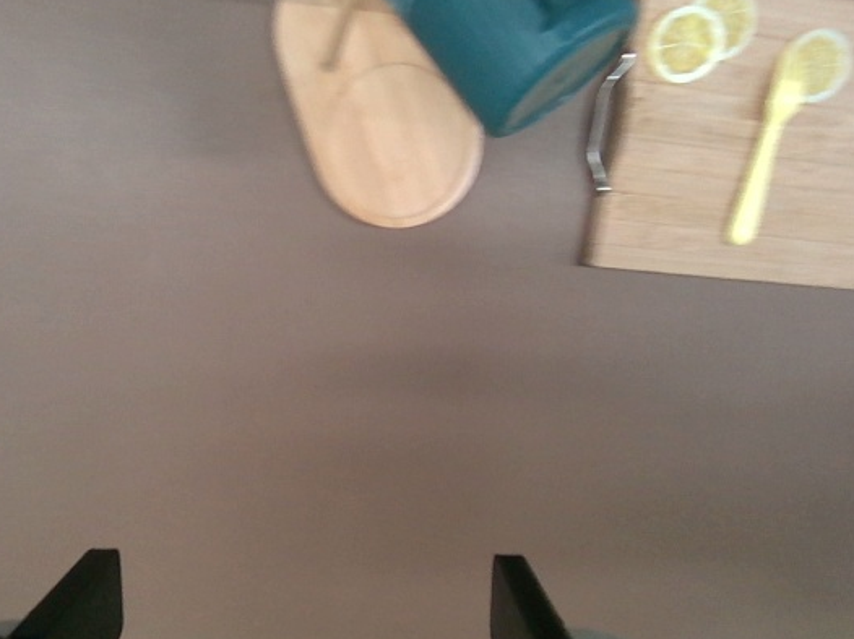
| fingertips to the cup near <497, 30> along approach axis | 10.5 centimetres. |
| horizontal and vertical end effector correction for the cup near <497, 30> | 7.1 centimetres right; 18.4 centimetres up. |
